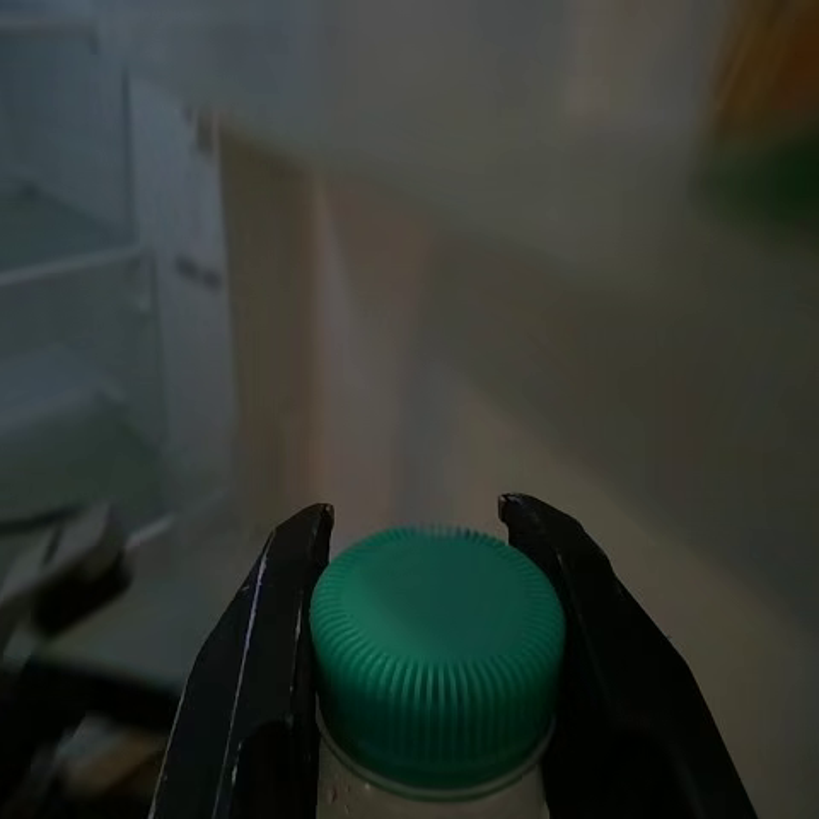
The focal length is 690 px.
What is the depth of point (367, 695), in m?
0.07
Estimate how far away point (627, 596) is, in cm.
7.8
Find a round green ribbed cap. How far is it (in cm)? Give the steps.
Location: (435, 623)
Edges: (437, 529), (437, 787)
Apparent span = 787 − 529 = 258 px
Real span ≈ 2.7 cm
Distance = focal length × real span ÷ apparent span = 690 × 2.7 ÷ 258 = 7.2 cm
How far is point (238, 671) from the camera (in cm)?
7.0
